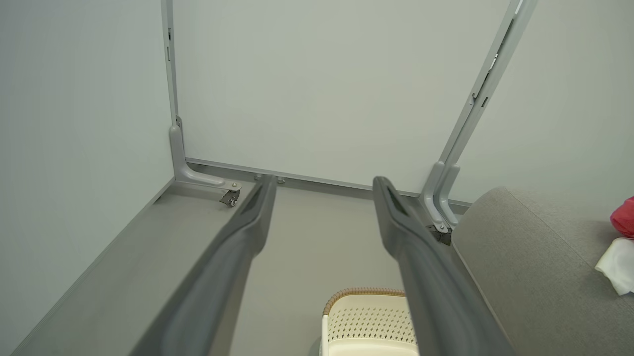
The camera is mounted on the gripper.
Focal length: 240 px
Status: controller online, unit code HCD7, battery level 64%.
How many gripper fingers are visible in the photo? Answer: Two fingers.
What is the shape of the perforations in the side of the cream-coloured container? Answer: The perforations are small and rounded.
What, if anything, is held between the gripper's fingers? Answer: The gripper is not holding anything.
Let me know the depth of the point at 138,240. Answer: 64.4 cm.
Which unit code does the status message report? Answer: The status message reports the unit code HCD7.
